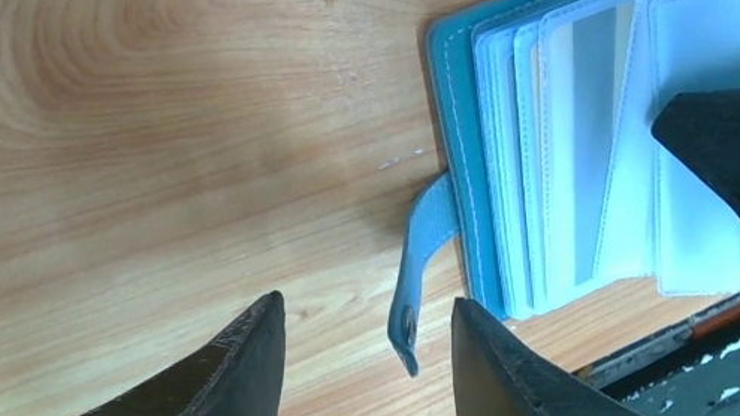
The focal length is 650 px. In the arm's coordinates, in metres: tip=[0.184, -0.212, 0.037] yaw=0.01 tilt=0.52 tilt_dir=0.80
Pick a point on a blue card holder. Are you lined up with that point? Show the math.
Blue card holder: at (495, 18)
Going straight down, the gripper lands at: (325, 246)
Error right in the picture ~ 0.042 m
Error up in the picture ~ 0.059 m
Picture right, in the arm's axes = (cos(yaw), sin(yaw)) = (cos(0.01), sin(0.01)) = (1.000, 0.010)
Picture up, in the arm's axes = (-sin(yaw), cos(yaw)) = (-0.010, 1.000)
Move = error right * picture right + error up * picture up = 0.042 * (1.000, 0.010) + 0.059 * (-0.010, 1.000) = (0.041, 0.059) m
Goal = tip + move = (0.184, -0.212) + (0.041, 0.059) = (0.225, -0.153) m
Distance to move = sqrt(0.041**2 + 0.059**2) = 0.072 m
Lined up (within 0.02 m)? 0.072 >= 0.02, so no
